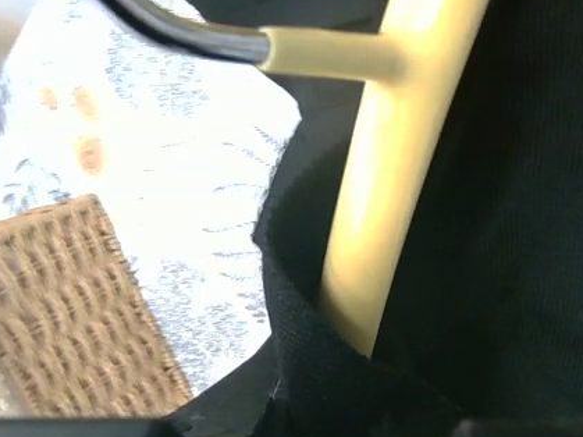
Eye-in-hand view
The distance from the camera to the surface at [295, 401] comes out to 9 cm.
The photo places the surface at [7, 177] at a depth of 50 cm.
The z-distance from the camera to the surface at [18, 27] is 35 cm.
The surface at [169, 272] is at a depth of 45 cm.
Straight-line distance, the surface at [173, 290] to the surface at [177, 368]: 8 cm.
Along the camera's viewing axis, the surface at [141, 309] is 47 cm out.
Seen from the camera, the surface at [173, 290] lies at a depth of 46 cm.
A straight line from the surface at [7, 177] to the surface at [295, 401] would be 48 cm long.
